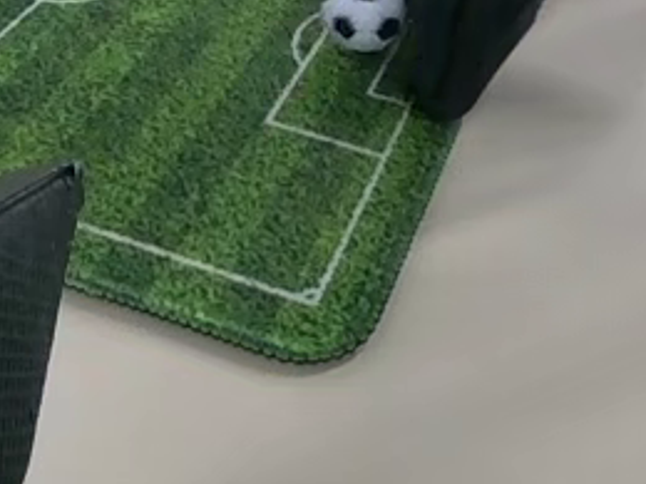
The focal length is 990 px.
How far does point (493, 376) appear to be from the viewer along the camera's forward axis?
181mm

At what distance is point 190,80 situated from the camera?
23.5 centimetres

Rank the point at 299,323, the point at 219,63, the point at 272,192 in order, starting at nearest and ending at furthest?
the point at 299,323, the point at 272,192, the point at 219,63

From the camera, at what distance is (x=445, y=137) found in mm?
227

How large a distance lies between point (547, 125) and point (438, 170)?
34 mm

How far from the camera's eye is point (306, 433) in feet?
0.56

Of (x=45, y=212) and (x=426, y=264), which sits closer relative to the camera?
(x=45, y=212)

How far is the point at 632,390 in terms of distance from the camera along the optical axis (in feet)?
0.59

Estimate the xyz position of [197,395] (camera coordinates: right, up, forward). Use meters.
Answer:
(-0.022, -0.026, 0.174)

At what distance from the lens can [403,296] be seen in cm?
19.4

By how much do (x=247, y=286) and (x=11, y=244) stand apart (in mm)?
106

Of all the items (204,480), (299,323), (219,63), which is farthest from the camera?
(219,63)

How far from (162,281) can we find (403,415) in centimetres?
5.2

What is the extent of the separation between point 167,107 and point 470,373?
95mm

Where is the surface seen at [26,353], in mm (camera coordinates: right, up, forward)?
(-27, -10, 90)

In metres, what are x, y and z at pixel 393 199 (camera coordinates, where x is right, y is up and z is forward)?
(0.015, 0.009, 0.210)

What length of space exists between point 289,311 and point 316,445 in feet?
0.09

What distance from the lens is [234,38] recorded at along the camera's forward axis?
24.9cm

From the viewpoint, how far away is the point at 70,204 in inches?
3.97

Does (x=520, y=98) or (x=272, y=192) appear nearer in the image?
(x=272, y=192)

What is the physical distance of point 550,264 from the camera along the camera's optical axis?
0.663ft

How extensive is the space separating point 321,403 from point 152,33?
11.7cm

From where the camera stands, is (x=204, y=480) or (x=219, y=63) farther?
(x=219, y=63)
